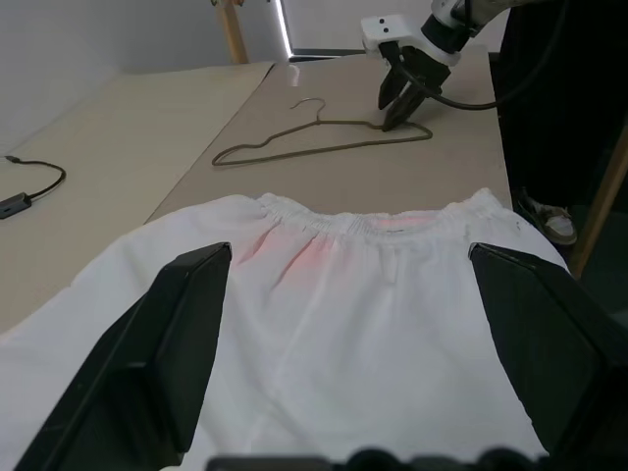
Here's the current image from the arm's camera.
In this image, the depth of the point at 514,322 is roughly 8.2 centimeters.
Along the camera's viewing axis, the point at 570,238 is 114.4 centimeters out.
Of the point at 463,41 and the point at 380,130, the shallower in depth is the point at 463,41.
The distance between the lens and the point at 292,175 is 45.3 centimeters.
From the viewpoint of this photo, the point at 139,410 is 6.3 centimeters away.
